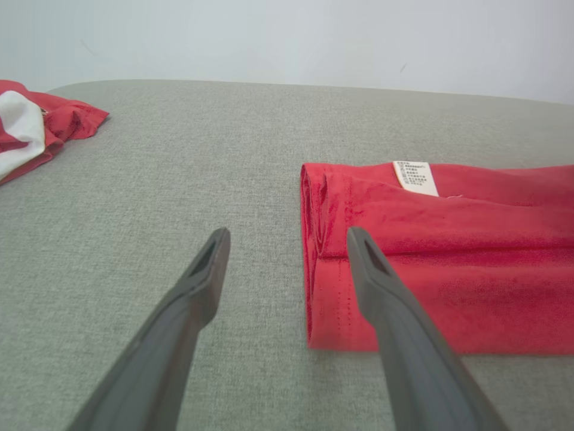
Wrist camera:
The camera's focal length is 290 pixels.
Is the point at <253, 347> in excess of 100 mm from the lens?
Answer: yep
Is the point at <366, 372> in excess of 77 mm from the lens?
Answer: yep
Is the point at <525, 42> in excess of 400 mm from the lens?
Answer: yep
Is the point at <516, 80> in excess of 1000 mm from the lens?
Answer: nope
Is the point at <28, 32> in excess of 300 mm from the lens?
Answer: yep
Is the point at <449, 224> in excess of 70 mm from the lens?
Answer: yep
